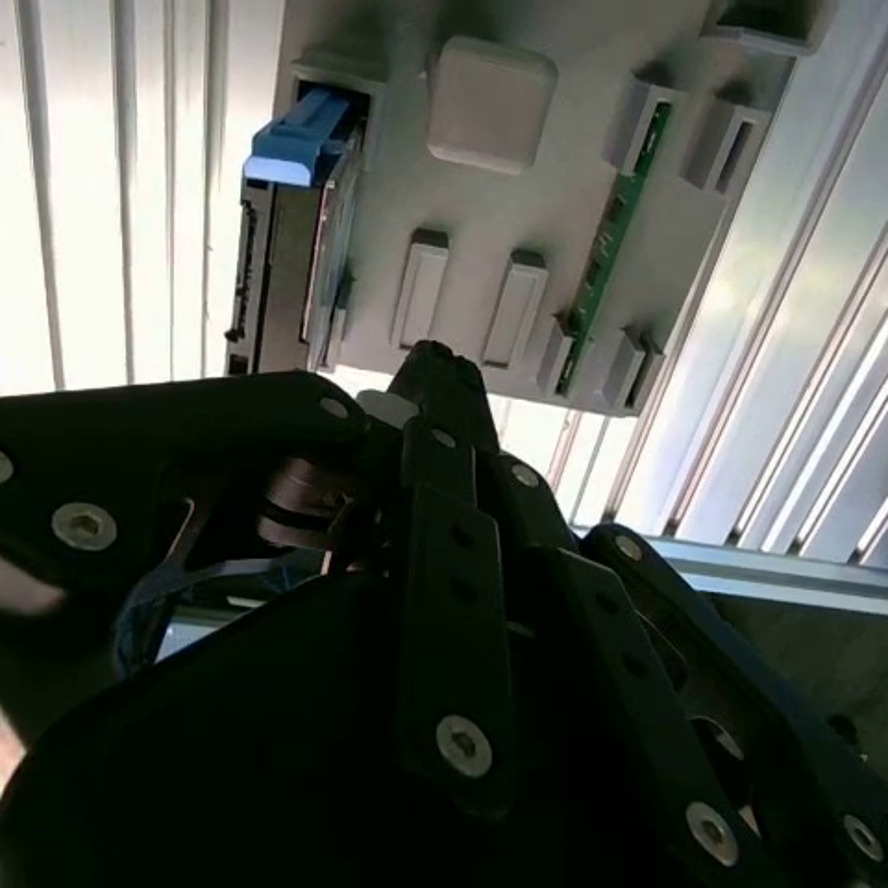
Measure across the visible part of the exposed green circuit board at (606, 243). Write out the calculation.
Actual span ≈ 12.4 cm
Opposite edges: (558, 377), (658, 105)
Apparent span = √((658 − 558)² + (377 − 105)²) = 290 px
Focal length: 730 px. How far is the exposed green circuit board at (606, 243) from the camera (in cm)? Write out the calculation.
Depth = focal length × actual span / apparent span = 730 × 12.4 / 290 = 31.2 cm
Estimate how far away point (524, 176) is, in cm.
32.5
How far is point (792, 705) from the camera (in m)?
0.10
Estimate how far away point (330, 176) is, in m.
0.20
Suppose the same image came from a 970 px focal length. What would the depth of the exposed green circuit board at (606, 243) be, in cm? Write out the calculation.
Depth = focal length × actual span / apparent span = 970 × 12.4 / 290 = 41.5 cm
